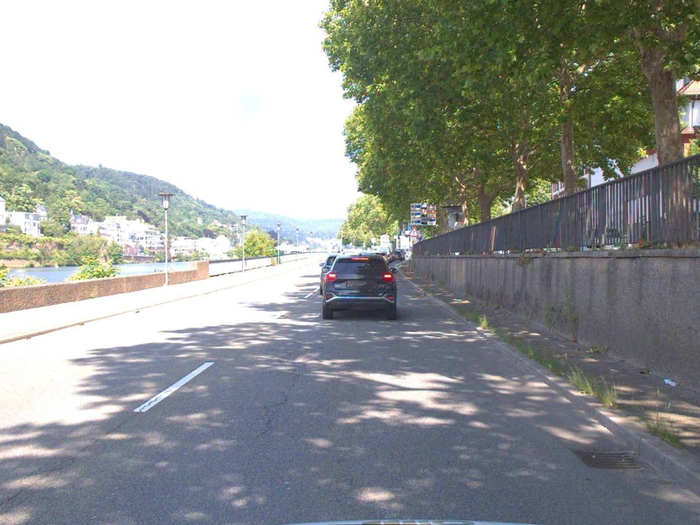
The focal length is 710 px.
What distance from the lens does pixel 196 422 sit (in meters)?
6.52

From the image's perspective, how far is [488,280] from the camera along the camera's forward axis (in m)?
20.7

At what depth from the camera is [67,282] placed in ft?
76.5

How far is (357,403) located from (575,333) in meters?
5.67

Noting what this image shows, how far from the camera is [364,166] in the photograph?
175 ft

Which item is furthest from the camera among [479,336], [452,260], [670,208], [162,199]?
[162,199]

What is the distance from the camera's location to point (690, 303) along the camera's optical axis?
7578 mm

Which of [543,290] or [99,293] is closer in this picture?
[543,290]

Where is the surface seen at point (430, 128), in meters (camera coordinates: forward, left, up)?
(28.79, -3.30, 5.23)

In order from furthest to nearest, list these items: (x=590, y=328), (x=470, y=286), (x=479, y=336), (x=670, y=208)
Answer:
(x=470, y=286) > (x=479, y=336) > (x=590, y=328) > (x=670, y=208)

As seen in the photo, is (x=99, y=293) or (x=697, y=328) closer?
(x=697, y=328)

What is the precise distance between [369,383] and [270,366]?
71.2 inches

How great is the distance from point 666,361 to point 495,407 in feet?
8.01

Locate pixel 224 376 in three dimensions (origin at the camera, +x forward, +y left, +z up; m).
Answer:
(8.94, 1.57, -1.36)

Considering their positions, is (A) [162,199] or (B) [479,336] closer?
(B) [479,336]

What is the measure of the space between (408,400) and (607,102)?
62.9 ft

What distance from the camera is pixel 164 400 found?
744cm

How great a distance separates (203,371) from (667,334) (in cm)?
578

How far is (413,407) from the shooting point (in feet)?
23.5

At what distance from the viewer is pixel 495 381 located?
346 inches

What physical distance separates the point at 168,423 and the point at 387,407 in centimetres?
216

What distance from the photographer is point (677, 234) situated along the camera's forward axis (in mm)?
8328

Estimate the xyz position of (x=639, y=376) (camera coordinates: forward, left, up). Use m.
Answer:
(8.27, -3.45, -1.29)
